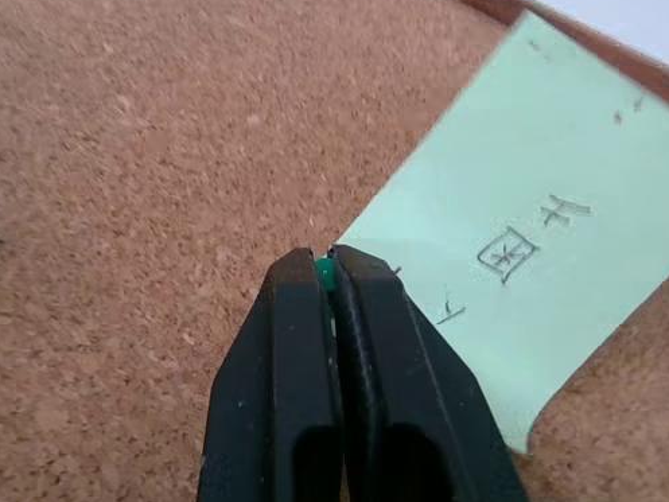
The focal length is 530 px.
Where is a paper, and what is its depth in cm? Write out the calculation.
Position in the image: (548, 202)
Edges: (425, 139), (633, 309)
Span in pixels = √((633 - 425)² + (309 - 139)²) = 269 px
Real span ≈ 5.0 cm
Depth = focal length × real span / span in pixels = 530 × 5.0 / 269 = 9.9 cm
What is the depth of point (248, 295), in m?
0.11
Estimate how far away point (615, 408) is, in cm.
10.2
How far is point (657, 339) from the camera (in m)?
0.11
